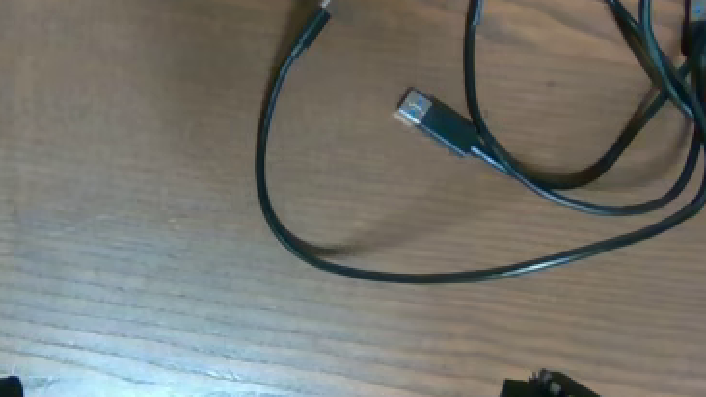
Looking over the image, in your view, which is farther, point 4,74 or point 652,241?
point 652,241

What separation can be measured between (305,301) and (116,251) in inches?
3.60

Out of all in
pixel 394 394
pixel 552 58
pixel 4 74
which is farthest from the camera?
pixel 552 58

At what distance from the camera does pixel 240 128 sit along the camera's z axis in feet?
0.952

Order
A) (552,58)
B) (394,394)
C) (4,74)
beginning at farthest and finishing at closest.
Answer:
1. (552,58)
2. (394,394)
3. (4,74)

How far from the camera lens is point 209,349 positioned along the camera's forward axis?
0.287m

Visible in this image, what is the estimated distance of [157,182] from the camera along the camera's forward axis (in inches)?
11.03

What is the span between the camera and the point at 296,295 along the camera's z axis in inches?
11.71

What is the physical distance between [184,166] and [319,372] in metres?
0.117

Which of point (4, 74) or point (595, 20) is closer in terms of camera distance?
point (4, 74)

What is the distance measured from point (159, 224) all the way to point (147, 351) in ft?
0.193

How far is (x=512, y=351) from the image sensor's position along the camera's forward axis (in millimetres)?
326

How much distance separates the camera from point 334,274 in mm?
302

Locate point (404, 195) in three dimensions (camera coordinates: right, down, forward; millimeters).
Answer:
(23, -2, 311)

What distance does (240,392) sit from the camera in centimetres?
29.0

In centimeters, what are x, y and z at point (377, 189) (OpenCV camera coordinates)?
(1.0, -0.4, 30.8)

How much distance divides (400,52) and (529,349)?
16.1cm

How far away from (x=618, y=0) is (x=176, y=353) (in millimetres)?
283

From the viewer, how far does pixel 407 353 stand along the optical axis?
312 mm

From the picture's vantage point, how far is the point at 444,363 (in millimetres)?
317

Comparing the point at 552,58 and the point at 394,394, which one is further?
the point at 552,58

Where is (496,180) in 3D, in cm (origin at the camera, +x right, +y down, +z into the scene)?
(7.0, -0.9, 32.4)

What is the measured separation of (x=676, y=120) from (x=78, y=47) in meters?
0.304
